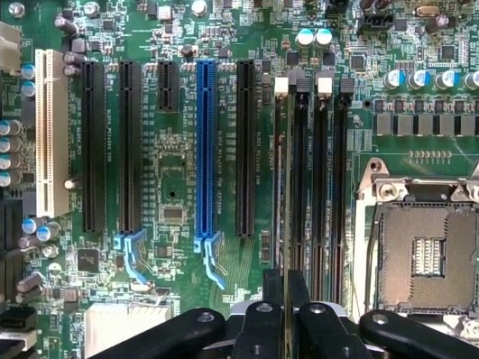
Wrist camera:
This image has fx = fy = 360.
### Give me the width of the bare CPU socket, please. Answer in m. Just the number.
0.049

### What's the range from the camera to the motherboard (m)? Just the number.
0.192

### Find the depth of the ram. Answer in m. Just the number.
0.188

